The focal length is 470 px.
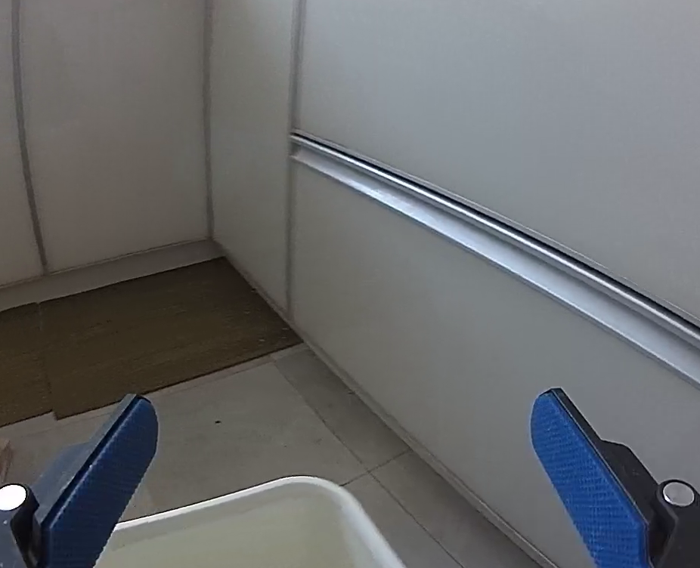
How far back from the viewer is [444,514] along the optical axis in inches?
22.57

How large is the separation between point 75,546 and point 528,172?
378mm

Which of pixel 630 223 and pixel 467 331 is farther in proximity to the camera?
pixel 467 331

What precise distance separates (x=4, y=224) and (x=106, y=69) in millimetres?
379

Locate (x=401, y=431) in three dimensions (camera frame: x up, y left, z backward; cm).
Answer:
(-20.2, -7.0, -61.3)

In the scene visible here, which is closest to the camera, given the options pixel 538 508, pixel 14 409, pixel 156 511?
pixel 538 508

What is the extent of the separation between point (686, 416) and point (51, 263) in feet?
3.548

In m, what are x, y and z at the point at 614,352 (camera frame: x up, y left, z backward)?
(-0.055, -0.208, -0.322)

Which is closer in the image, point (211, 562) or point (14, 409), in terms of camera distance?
point (211, 562)

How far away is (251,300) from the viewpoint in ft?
3.260

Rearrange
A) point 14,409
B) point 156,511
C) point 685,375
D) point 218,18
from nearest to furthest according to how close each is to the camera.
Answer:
1. point 685,375
2. point 156,511
3. point 14,409
4. point 218,18

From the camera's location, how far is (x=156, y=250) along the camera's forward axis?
1.007 metres

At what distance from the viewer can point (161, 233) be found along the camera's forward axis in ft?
3.265

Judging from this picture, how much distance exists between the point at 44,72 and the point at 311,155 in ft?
1.884

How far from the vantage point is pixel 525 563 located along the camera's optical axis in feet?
1.638

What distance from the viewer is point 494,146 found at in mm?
377

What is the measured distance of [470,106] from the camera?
38.5 centimetres

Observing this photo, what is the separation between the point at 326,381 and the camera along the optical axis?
31.72 inches

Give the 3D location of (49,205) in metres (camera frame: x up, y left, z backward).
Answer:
(0.156, 0.615, -0.803)

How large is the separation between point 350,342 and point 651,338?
1.412 feet

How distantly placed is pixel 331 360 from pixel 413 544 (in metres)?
0.327

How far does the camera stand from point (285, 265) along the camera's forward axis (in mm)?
768

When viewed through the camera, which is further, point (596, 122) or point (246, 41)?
point (246, 41)
